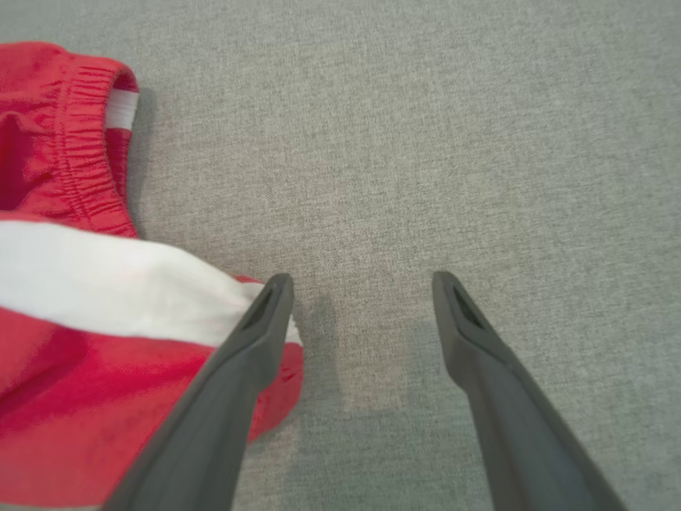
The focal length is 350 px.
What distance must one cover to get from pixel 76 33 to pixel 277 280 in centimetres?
21.3

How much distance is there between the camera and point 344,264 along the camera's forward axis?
140 millimetres

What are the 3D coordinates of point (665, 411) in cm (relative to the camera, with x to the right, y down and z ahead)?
(11.6, 5.6, 11.8)

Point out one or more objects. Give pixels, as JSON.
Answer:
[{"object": "garment", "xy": [36, 319]}]

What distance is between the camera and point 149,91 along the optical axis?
0.569 ft

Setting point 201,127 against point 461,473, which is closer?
point 461,473

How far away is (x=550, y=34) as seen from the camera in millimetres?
153

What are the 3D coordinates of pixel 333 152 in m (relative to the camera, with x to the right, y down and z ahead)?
(-0.003, -0.044, 0.151)

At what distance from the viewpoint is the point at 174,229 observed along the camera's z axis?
0.15 m

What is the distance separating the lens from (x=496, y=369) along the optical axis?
0.07m

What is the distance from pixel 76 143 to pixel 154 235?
4.5 cm

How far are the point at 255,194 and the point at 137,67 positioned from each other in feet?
0.34

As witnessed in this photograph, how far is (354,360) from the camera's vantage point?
0.435ft

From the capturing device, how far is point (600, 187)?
135 millimetres

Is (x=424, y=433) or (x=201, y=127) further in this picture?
(x=201, y=127)

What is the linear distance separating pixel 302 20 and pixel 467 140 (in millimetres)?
103

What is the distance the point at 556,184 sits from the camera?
0.450 ft
